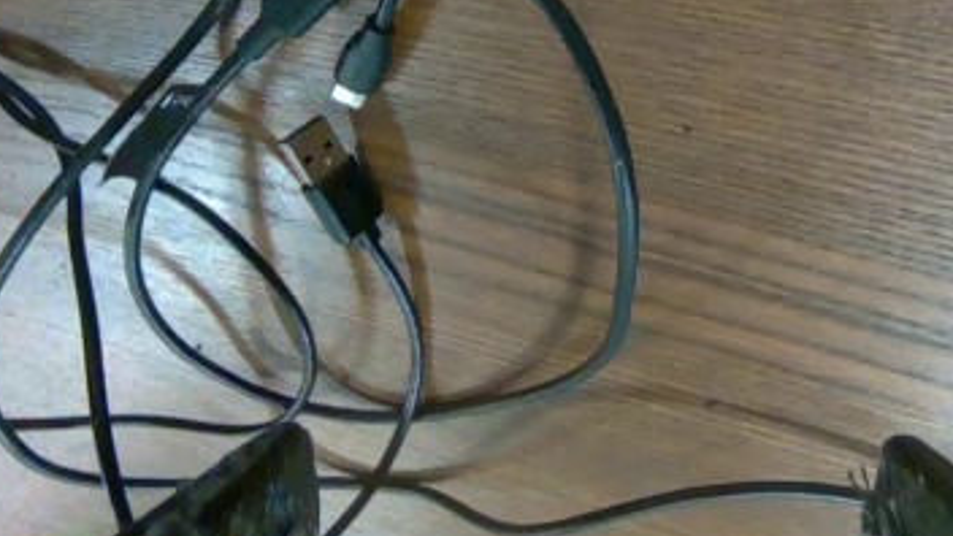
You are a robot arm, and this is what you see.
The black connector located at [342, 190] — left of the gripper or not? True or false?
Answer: True.
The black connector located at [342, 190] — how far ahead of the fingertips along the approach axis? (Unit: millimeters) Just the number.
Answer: 120
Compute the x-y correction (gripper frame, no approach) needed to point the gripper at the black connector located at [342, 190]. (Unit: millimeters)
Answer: left: 64; down: 27
